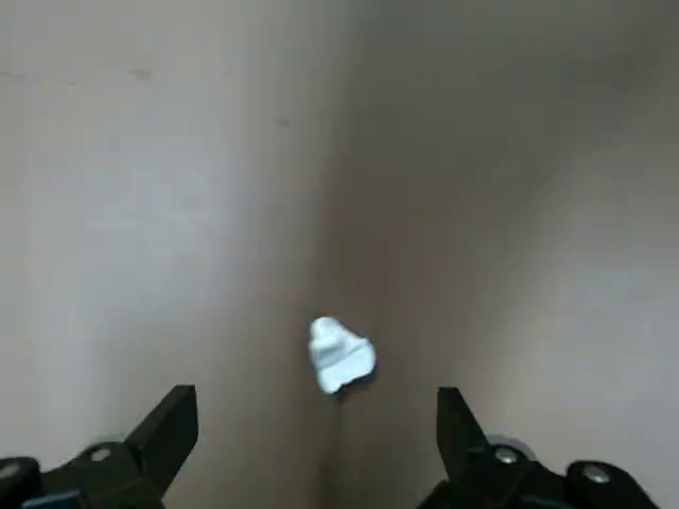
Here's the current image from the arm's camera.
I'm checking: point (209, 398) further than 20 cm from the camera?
Yes
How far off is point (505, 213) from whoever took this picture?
29.5 cm
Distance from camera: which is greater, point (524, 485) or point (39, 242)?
Point (39, 242)
